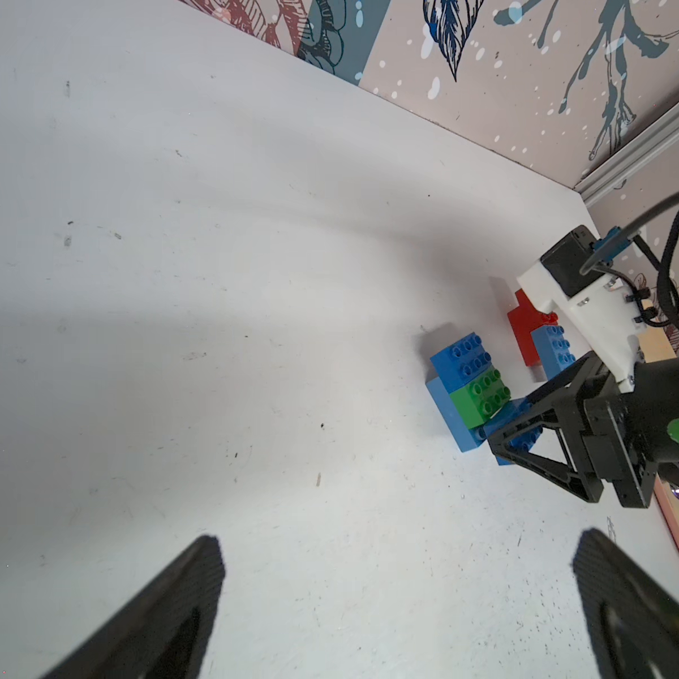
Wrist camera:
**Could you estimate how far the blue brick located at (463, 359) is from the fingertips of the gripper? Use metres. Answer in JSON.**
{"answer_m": 0.235}

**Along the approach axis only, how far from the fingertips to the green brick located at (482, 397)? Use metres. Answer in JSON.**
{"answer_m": 0.195}

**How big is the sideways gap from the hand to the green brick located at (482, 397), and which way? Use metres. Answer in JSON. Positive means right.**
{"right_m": 0.072}

